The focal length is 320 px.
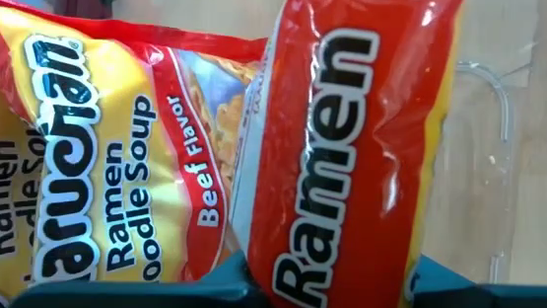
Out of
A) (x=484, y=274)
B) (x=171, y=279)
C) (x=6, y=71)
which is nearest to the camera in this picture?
(x=6, y=71)

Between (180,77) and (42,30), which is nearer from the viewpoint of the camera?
(42,30)

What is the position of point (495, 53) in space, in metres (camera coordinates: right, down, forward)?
(0.126, -0.057, 0.177)

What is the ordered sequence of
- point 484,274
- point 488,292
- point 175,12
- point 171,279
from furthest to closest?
point 175,12 > point 484,274 > point 171,279 > point 488,292

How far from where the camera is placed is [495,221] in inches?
6.71

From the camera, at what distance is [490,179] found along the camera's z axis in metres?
0.17

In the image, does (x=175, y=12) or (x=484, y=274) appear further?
(x=175, y=12)

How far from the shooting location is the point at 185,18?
19.6cm

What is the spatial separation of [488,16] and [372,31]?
17.1 centimetres

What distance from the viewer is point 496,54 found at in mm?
177

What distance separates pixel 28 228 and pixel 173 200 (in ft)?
0.14

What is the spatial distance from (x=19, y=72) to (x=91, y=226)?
1.78 inches

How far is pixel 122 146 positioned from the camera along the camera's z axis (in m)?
0.10

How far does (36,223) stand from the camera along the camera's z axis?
8.3 centimetres

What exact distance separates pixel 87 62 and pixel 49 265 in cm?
6.0

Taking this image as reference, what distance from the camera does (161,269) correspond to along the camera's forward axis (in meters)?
0.11

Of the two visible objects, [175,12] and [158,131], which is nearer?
[158,131]

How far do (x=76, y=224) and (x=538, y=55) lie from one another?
0.768 ft

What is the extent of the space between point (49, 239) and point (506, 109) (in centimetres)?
21.5

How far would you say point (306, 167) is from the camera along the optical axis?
0.201 ft

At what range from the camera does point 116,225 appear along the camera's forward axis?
0.10 metres

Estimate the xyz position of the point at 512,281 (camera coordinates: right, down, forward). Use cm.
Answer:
(13.1, 7.0, 16.7)

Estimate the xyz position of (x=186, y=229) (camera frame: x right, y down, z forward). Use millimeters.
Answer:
(-31, 27, 116)
